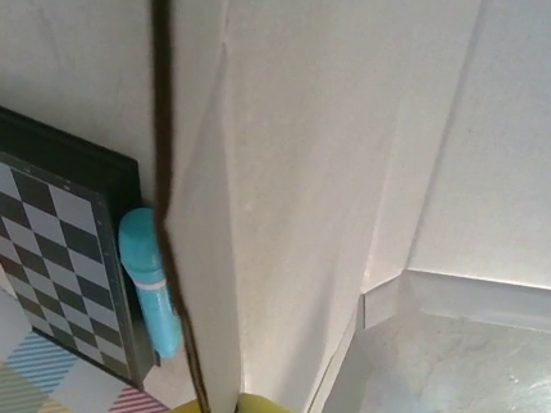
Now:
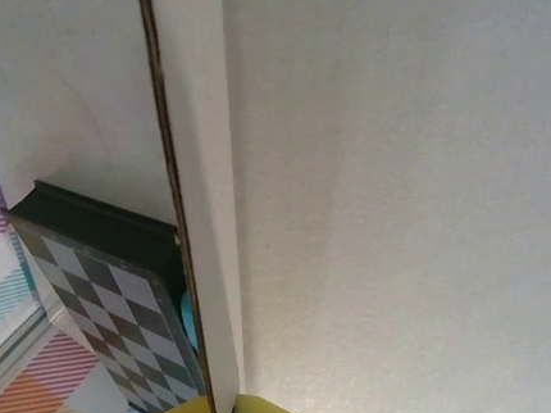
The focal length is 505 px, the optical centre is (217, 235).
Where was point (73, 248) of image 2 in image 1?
[11, 165]
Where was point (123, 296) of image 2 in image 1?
[58, 218]
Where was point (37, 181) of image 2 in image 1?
out of view
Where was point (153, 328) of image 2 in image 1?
[83, 251]
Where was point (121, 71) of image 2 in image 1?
out of view
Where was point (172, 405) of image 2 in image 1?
[83, 329]
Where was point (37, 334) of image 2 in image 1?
out of view
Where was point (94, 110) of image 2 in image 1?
[55, 29]
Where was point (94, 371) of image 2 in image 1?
out of view
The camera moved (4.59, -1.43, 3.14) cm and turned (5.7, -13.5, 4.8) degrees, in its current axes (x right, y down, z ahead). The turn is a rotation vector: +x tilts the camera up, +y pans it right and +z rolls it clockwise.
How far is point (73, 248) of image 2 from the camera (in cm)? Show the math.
Same point in image 1: (11, 165)
Lens distortion: small
With the camera's turn undone = (11, 165) rotated by (-5.7, 13.5, -4.8) degrees = (138, 230)
Shift in x = 138 - 73 = 65 px
Pixels from centre = 138 - 217 = -79 px
Depth = (focal length * move right - pixels from centre * move ahead) / shift = (505 * 4.59 - (-79) * 3.14) / 65 = (2317.95 - (-248.06)) / 65 = 2566.01 / 65 = 39.5 cm
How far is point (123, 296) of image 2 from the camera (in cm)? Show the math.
Same point in image 1: (58, 218)
Lens distortion: small
With the camera's turn undone = (58, 218) rotated by (-5.7, 13.5, -4.8) degrees = (183, 276)
Shift in x = 183 - 123 = 60 px
Pixels from centre = 183 - 217 = -34 px
Depth = (focal length * move right - pixels from centre * move ahead) / shift = (505 * 4.59 - (-34) * 3.14) / 60 = (2317.95 - (-106.76)) / 60 = 2424.71 / 60 = 40.4 cm
